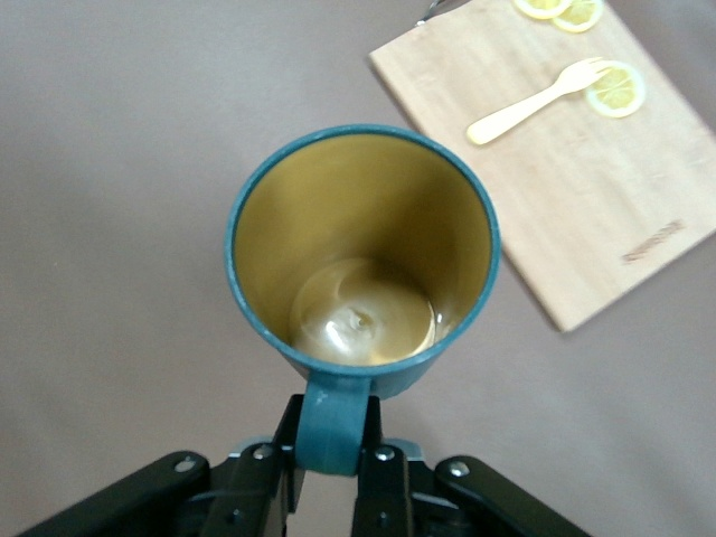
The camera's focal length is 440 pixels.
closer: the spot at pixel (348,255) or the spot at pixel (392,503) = spot at pixel (392,503)
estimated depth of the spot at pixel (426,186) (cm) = 14.8
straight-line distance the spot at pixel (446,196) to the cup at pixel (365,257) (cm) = 7.1
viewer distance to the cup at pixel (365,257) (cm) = 20.6
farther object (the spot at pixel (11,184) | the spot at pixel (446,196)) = spot at pixel (11,184)
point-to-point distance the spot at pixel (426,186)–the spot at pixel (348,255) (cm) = 6.6
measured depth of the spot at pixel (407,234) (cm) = 17.8
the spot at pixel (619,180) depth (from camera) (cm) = 41.3
